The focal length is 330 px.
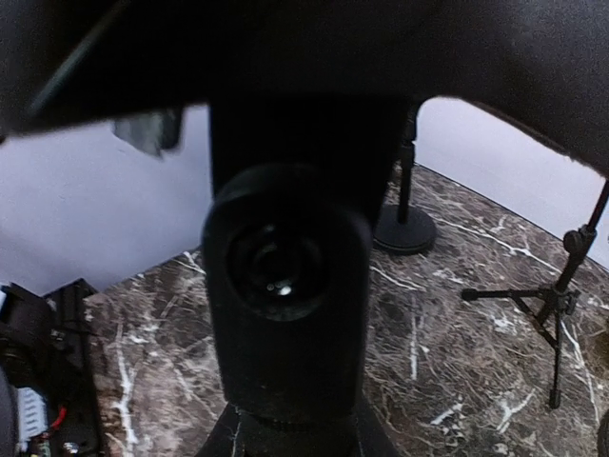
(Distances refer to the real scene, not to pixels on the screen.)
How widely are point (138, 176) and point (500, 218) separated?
2.009 feet

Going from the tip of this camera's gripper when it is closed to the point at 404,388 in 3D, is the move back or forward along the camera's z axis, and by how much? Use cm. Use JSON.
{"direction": "forward", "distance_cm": 20.3}

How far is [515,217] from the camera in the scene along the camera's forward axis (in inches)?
19.60

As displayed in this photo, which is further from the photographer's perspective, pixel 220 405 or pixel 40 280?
pixel 40 280

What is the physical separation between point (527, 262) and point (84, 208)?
68.9cm

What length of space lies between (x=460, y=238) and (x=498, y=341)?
19.3 centimetres

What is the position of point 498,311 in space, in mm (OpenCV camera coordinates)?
(258, 105, 352)

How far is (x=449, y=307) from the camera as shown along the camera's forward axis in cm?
37.1

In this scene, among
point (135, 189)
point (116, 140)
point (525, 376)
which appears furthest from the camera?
point (135, 189)

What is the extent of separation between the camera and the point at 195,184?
524 millimetres

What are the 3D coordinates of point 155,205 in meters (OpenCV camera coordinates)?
(-0.229, -0.039, 0.499)

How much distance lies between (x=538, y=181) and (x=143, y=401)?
2.243 feet

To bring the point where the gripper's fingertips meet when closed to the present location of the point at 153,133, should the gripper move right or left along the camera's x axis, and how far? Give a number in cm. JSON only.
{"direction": "left", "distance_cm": 3.0}

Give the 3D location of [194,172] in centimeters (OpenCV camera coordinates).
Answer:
(-16.6, -9.3, 51.3)

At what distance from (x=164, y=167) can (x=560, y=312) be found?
0.57 metres

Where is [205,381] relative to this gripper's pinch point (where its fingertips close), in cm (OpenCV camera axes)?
(-10.1, 11.6, 23.2)

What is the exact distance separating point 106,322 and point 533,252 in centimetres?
65.7

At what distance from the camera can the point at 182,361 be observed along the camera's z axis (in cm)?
34.9

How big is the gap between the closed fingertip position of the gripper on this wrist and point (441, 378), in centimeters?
27.8

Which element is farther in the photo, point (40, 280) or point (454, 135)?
point (454, 135)

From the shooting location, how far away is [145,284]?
46.0 cm

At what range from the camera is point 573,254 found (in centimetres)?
23.9

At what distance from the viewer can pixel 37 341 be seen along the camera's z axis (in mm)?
235

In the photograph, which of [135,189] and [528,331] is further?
[135,189]

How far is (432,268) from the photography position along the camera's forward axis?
42.9cm

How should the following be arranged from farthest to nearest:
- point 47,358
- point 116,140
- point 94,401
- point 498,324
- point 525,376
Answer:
point 116,140 → point 498,324 → point 94,401 → point 525,376 → point 47,358

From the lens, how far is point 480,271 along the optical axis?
0.41 meters
